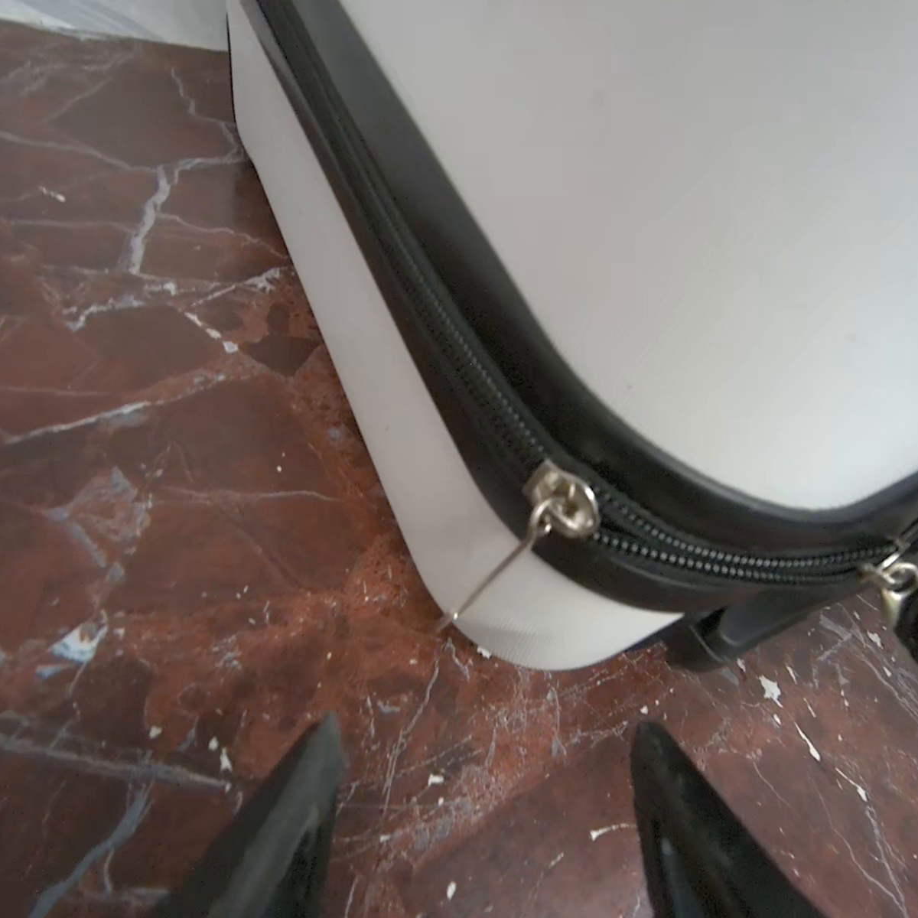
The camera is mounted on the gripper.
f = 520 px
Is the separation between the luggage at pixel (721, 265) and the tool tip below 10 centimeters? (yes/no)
Yes
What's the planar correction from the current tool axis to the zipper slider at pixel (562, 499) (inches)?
Right 0.6 inches, then up 1.6 inches
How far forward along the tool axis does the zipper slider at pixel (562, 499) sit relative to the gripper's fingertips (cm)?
About 1.6 centimeters
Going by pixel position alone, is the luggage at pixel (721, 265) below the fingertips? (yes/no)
No
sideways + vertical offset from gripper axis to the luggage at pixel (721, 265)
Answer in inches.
Right 1.2 inches, then up 3.1 inches
